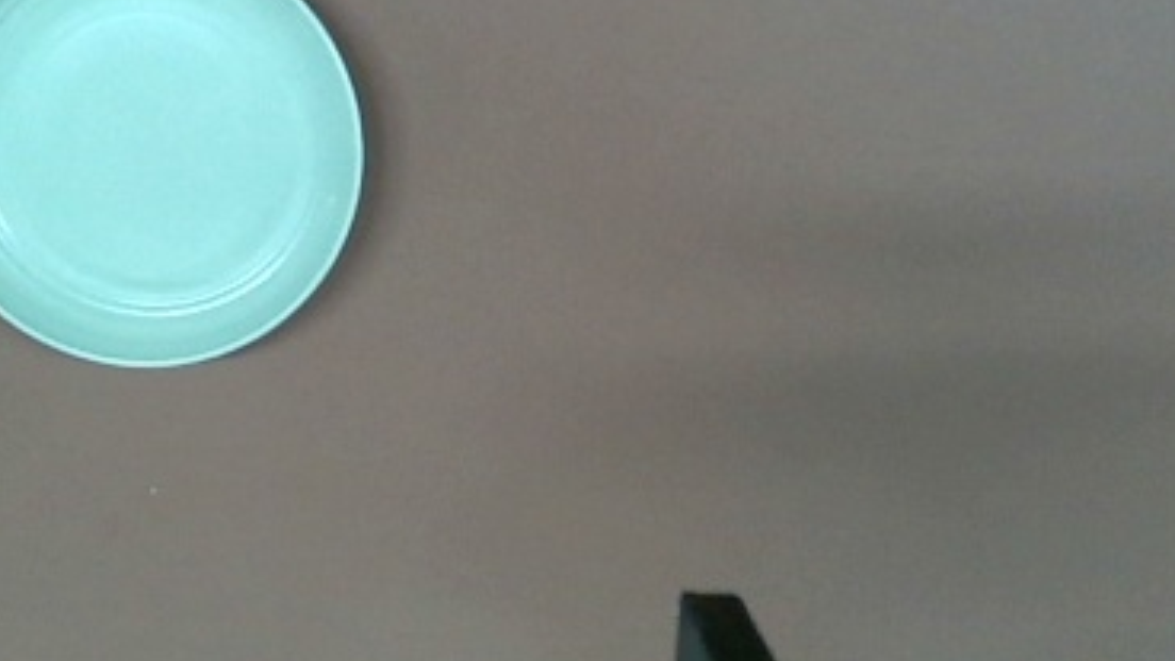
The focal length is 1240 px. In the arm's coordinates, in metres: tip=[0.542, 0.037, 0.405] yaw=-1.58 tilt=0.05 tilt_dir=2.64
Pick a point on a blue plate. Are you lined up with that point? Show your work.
Blue plate: at (132, 132)
Spot straight below the gripper: (397, 156)
Offset right in the picture ≈ -0.120 m
Offset up in the picture ≈ 0.013 m
Picture right, in the arm's axes = (cos(yaw), sin(yaw)) = (cos(-1.58), sin(-1.58)) = (-0.009, -1.000)
Picture up, in the arm's axes = (-sin(yaw), cos(yaw)) = (1.000, -0.009)
Move = offset right × picture right + offset up × picture up = -0.120 × (-0.009, -1.000) + 0.013 × (1.000, -0.009) = (0.014, 0.120) m
New position = tip + move = (0.542, 0.037) + (0.014, 0.120) = (0.556, 0.157) m
Distance to move = √(0.014² + 0.120²) = 0.121 m
Lined up (within 0.02 m)? 0.121 ≥ 0.02, so no
